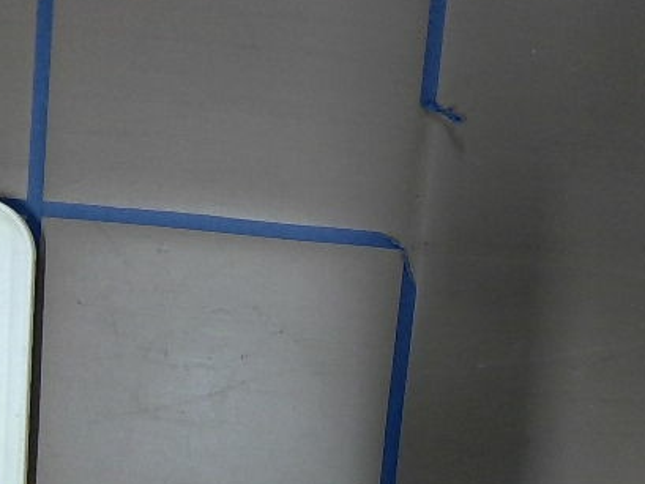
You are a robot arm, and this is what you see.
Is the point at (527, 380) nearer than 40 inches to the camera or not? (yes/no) yes
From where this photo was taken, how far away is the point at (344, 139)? about 459 millimetres
